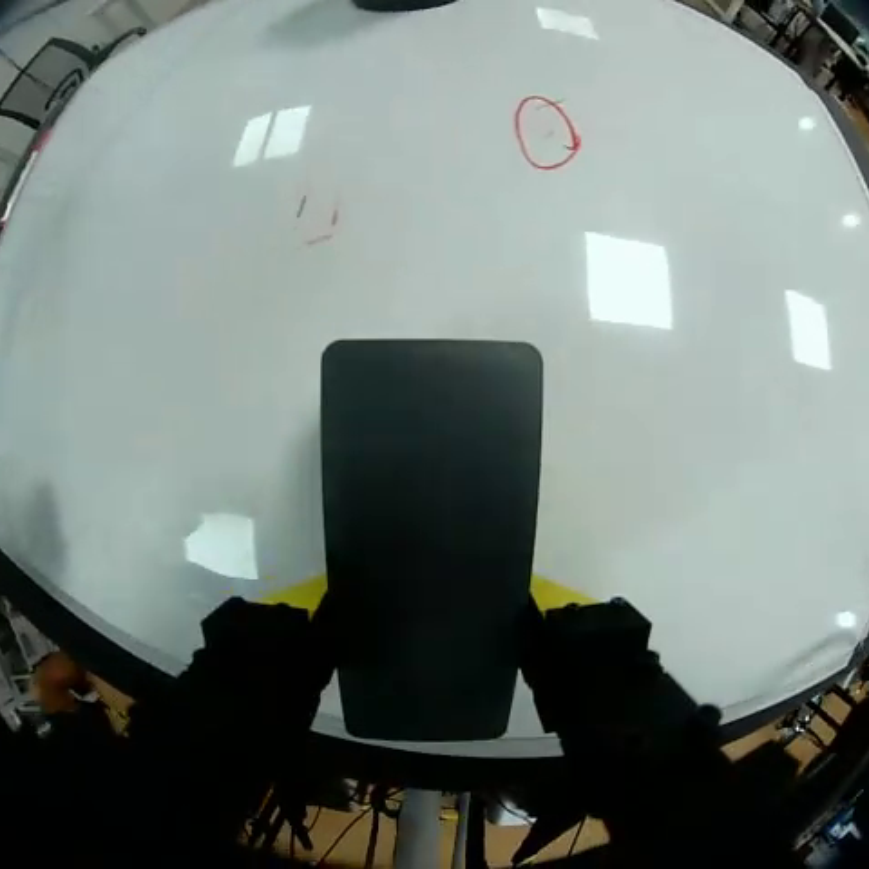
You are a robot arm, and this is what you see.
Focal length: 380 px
By my estimate, the red circle is 12.6 centimetres from the camera.
Measured across, the black eraser comes to 4.8 centimetres.
Along the camera's viewing axis, the black eraser is 8.0 centimetres out.
